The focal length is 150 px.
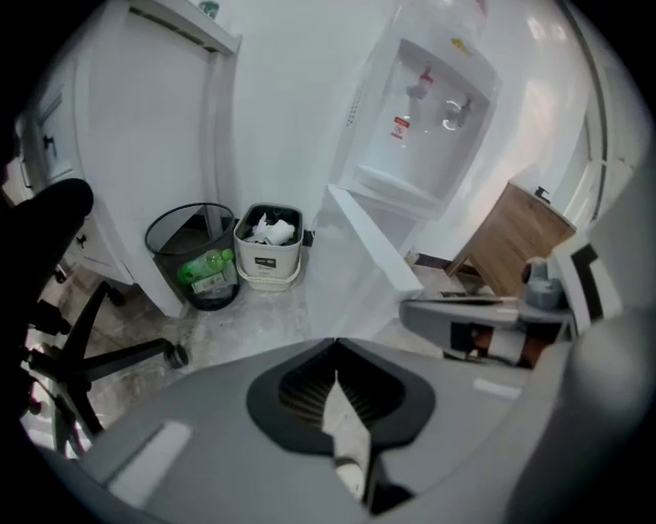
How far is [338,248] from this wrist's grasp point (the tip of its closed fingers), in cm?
15.5

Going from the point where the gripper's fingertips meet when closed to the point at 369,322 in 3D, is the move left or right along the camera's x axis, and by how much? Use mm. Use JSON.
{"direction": "right", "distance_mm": 38}

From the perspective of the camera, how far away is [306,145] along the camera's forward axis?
17.57 inches

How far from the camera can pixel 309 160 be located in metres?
0.480

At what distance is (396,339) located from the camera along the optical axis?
0.506m

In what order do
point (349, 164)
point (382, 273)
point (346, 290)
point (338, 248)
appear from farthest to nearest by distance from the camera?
point (349, 164) > point (338, 248) > point (346, 290) > point (382, 273)

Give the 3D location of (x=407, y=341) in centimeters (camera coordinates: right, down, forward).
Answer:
(29.1, 29.8, 50.9)

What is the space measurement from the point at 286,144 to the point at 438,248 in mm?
945

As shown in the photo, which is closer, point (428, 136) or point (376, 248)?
point (376, 248)

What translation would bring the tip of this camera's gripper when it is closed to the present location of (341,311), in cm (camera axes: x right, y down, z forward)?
(1.0, 2.3, 12.0)

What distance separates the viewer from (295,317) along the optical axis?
48.0cm

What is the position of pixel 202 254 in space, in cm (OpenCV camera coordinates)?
(-33.6, -2.1, 34.1)

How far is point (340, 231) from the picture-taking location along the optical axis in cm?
23.9

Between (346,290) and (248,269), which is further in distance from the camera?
(248,269)

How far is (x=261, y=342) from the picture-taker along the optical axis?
39.5 cm

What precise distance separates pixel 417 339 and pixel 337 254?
53.1 centimetres

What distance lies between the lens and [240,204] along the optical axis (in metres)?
0.567

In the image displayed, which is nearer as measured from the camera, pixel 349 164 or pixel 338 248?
pixel 338 248

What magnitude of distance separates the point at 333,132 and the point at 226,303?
2.165 ft

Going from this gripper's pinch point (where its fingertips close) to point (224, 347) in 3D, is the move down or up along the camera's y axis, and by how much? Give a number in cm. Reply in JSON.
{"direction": "down", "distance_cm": 18.6}

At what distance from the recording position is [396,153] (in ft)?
0.924

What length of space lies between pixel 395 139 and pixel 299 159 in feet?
1.107

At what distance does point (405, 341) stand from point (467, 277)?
3.178 feet

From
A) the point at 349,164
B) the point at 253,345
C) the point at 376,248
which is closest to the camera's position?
the point at 376,248

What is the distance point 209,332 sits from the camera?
365 millimetres

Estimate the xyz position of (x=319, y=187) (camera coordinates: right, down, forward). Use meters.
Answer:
(-0.040, -0.282, 0.551)

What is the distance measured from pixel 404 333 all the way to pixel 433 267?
0.623 meters
